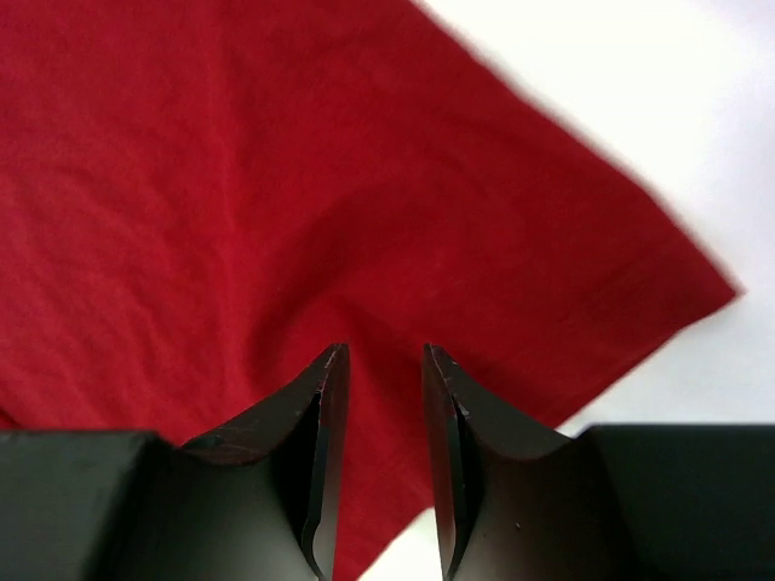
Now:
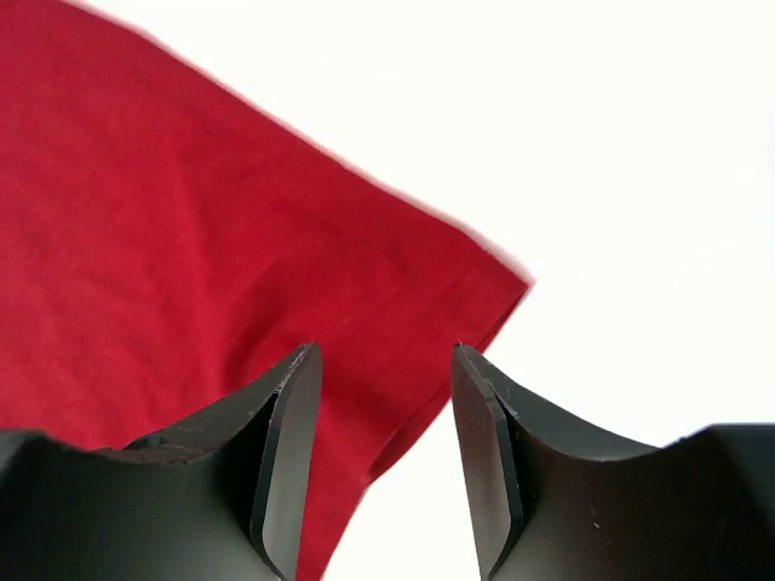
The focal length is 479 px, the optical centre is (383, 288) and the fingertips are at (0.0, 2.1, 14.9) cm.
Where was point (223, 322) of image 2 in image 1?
[258, 274]
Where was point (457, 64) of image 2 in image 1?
out of view
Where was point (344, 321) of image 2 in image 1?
[430, 292]
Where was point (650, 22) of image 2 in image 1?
out of view
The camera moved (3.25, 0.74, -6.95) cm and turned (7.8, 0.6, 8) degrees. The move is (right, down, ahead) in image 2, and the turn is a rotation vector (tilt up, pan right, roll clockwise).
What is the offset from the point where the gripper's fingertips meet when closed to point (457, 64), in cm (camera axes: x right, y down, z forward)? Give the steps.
Same point in image 1: out of view, so can't triangulate
Estimated depth ≈ 22.1 cm
Right of the camera = (x − centre x) × depth / focal length = (457 − 383) × 22.1 / 479 = 3.4 cm
Down from the camera = (y − centre y) × depth / focal length = (64 − 288) × 22.1 / 479 = -10.3 cm
From the fingertips = (right, down, depth) − fingertips = (3.4, -10.3, 22.1) − (0.0, 2.1, 14.9) = (3.4, -12.4, 7.2) cm
Is that point where the fingertips would close? no
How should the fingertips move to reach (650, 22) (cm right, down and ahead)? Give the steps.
Same point in image 1: out of view, so can't triangulate
Estimated depth ≈ 20.3 cm
Right of the camera ≈ 11.5 cm
Down from the camera ≈ -11.5 cm
From the fingertips = (right, down, depth) − fingertips = (11.5, -11.5, 20.3) − (0.0, 2.1, 14.9) = (11.5, -13.6, 5.4) cm
Is that point where the fingertips would close? no
